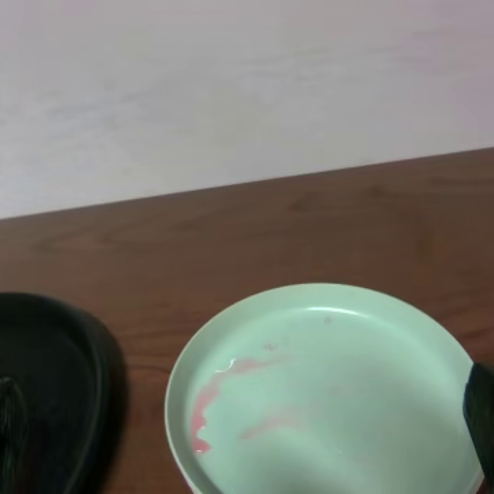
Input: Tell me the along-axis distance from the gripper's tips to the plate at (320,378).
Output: 15.6 cm
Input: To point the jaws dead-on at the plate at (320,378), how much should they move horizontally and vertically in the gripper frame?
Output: right 5.6 cm / down 12.7 cm
